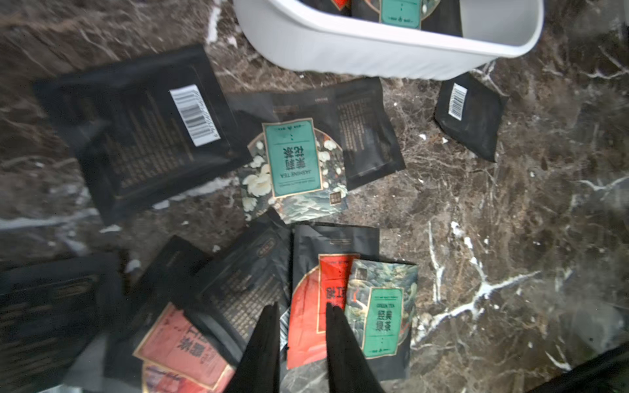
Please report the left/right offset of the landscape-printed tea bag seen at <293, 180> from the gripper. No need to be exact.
0.01 metres to the left
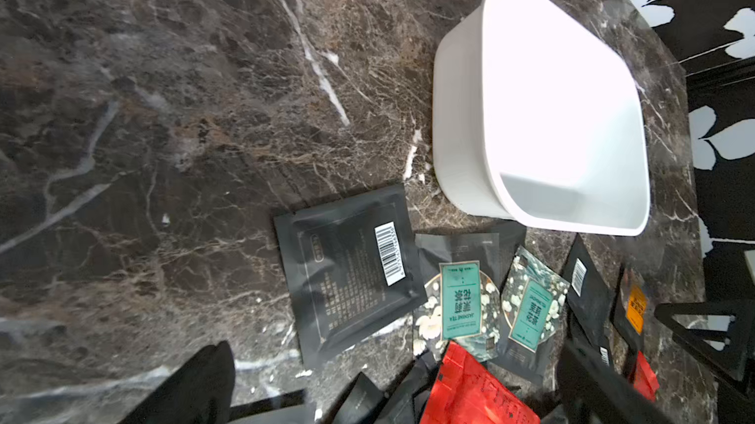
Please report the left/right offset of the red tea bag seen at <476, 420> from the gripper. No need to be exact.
0.05 metres to the right
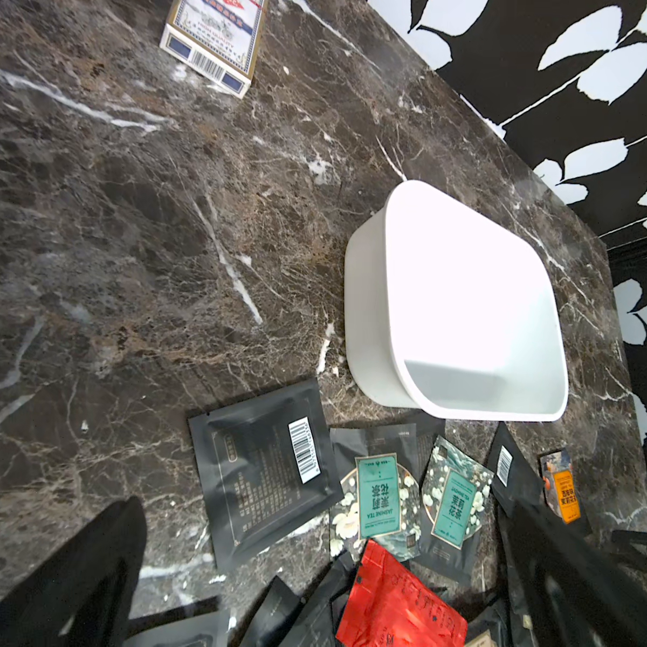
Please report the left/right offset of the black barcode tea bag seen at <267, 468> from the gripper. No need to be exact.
0.04 metres to the left
